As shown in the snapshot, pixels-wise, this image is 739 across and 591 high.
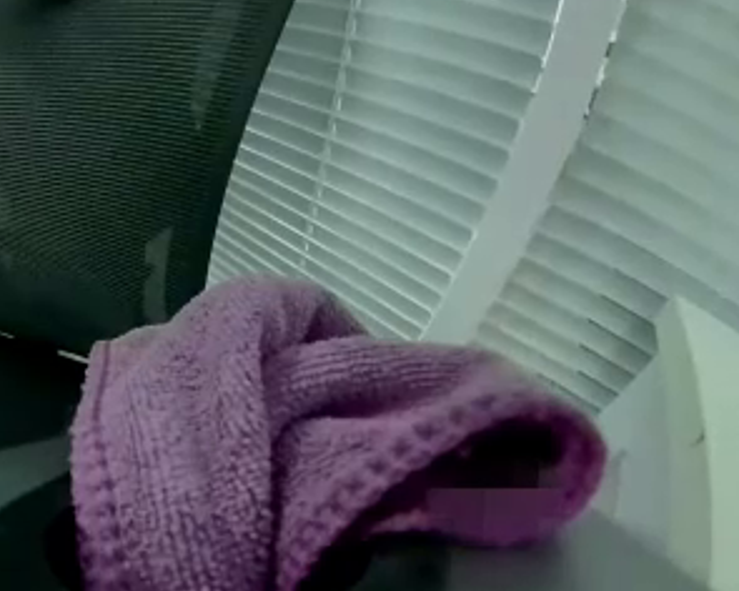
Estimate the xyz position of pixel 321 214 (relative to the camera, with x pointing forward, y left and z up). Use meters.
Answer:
(0.403, 0.048, 0.087)

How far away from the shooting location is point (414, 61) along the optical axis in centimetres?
28.4

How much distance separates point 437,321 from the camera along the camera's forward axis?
1.275ft

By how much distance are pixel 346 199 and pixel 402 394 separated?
0.316 metres

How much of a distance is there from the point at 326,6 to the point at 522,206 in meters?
0.237

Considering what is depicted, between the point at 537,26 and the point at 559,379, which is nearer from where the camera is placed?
the point at 537,26

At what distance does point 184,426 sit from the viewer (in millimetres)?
62

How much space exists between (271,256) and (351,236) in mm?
127

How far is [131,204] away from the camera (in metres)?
0.252

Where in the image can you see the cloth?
(281, 464)

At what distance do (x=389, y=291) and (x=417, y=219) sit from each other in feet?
0.287

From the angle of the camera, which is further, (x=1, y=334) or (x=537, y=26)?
(x=1, y=334)

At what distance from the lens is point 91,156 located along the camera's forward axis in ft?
0.745

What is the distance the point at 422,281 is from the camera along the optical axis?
38.2cm

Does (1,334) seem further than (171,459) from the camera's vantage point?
Yes

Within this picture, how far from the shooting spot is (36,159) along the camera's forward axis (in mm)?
215

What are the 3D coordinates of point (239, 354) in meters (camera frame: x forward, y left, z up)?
(0.075, 0.026, -0.013)

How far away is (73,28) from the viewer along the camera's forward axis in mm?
181
